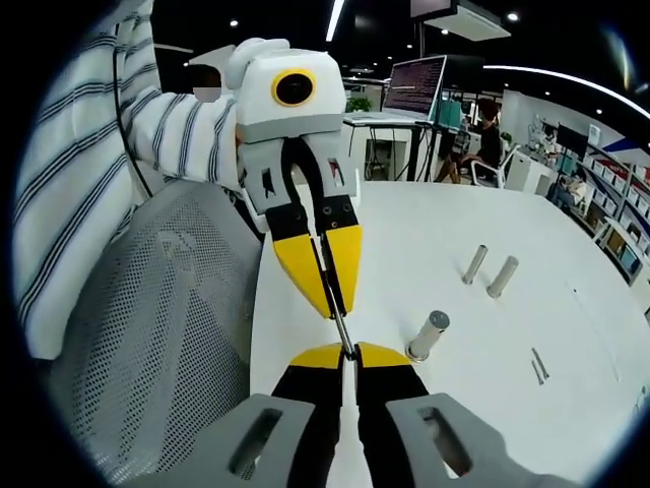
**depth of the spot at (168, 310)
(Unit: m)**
0.159

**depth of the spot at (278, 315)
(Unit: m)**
0.231

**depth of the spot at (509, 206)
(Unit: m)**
0.504

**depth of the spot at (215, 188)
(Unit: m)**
0.274

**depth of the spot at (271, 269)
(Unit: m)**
0.290

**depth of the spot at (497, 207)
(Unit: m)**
0.486

